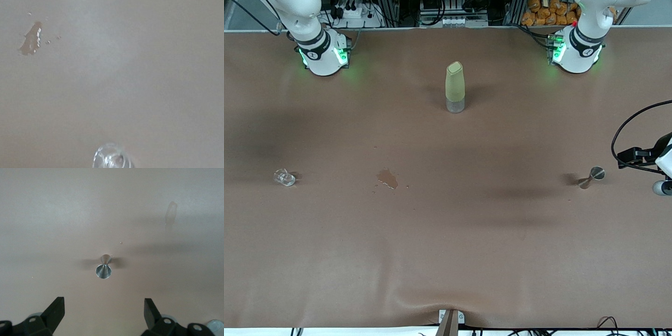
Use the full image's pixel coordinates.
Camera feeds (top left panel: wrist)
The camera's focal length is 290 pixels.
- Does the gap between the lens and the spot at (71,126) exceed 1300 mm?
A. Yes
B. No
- B.
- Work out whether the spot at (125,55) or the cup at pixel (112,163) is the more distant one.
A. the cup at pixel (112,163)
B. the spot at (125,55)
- B.
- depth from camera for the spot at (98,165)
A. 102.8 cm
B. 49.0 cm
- B.
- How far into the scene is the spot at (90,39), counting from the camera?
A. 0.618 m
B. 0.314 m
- A.
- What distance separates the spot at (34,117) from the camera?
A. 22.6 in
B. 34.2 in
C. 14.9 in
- A.
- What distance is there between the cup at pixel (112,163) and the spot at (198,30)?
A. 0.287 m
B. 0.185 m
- A.
